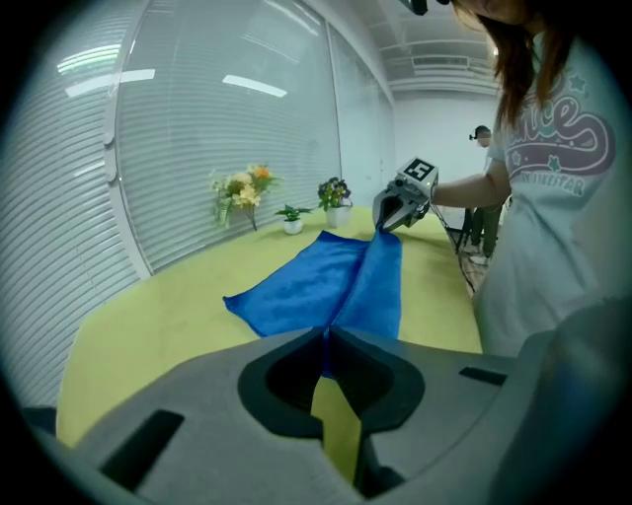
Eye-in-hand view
Using depth, how far is pixel (248, 337) from pixel (417, 216)? Tell me briefly.
Approximately 39.0 centimetres.
Estimate how far from the lens pixel (400, 317) is. Tell me briefly.
About 15.0 centimetres from the camera.
Pixel (267, 248) or pixel (248, 337), farther from camera? Tell me briefly.
Pixel (267, 248), it's more distant.
What's the camera's distance to pixel (417, 216)? Tell me briefly.
Its depth is about 30.6 centimetres.
How much distance separates the camera from pixel (401, 276)? Tell me briefly.
Approximately 22.2 centimetres.
